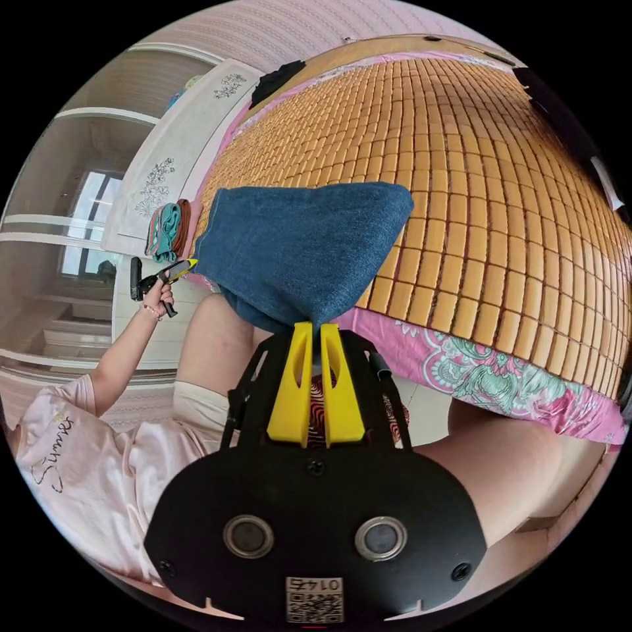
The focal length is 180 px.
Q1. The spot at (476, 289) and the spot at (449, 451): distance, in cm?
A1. 18.7 cm

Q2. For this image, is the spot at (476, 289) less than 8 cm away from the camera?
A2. no

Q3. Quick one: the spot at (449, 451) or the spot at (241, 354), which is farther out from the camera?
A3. the spot at (241, 354)

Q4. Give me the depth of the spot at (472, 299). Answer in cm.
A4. 14.0 cm

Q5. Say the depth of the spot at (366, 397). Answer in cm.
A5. 7.0 cm

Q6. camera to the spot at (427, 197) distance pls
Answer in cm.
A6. 16.4 cm

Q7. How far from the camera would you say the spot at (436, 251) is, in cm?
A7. 16.2 cm

